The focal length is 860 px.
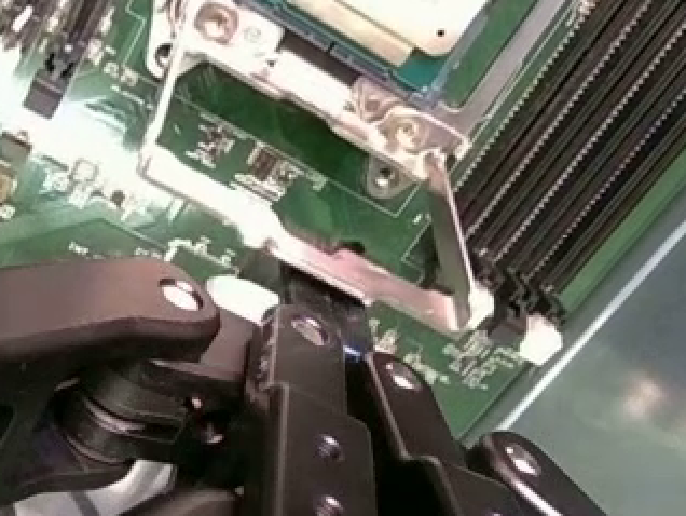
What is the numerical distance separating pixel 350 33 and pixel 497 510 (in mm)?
109

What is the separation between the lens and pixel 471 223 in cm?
20.5

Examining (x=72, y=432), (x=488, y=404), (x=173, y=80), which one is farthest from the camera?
(x=488, y=404)

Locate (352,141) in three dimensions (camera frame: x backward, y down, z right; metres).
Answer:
(-0.191, -0.025, 0.002)

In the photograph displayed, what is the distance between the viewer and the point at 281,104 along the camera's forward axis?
0.189m

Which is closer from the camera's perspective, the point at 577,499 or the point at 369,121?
the point at 577,499

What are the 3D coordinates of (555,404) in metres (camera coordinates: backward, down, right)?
(-0.218, 0.037, 0.052)

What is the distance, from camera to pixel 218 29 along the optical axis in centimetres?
17.4

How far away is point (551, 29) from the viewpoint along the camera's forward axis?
0.619 feet

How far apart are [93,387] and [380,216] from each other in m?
0.111

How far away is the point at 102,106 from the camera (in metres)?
0.183

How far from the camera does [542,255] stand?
21.0 centimetres

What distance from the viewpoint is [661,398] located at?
0.189 metres

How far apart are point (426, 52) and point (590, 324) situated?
82mm

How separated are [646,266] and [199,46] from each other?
11.7 cm

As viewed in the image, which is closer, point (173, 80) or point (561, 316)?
point (173, 80)

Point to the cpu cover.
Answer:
(298, 78)

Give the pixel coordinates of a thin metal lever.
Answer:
[447,232]

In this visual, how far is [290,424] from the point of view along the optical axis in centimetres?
9.4
